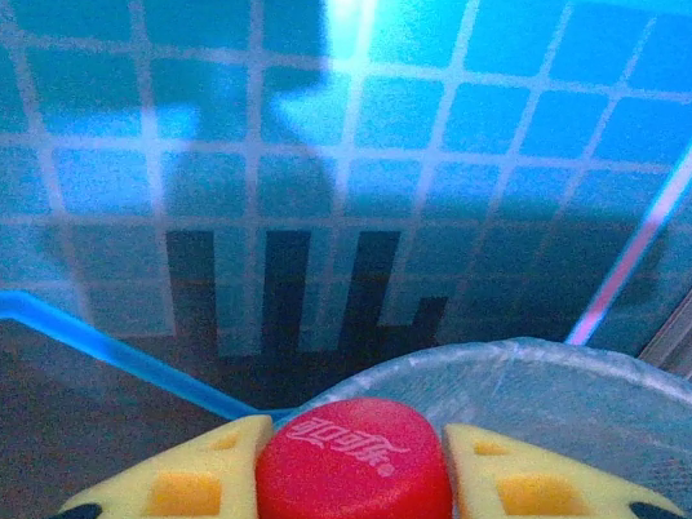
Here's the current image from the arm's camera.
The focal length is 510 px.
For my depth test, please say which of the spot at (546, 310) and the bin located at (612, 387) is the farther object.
the spot at (546, 310)
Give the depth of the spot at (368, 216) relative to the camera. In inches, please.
9.1 in
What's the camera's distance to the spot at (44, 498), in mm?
327 mm
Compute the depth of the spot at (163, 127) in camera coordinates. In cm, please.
18.7 cm
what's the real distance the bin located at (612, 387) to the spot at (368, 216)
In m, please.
0.127 m
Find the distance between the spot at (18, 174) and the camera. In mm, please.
189 mm
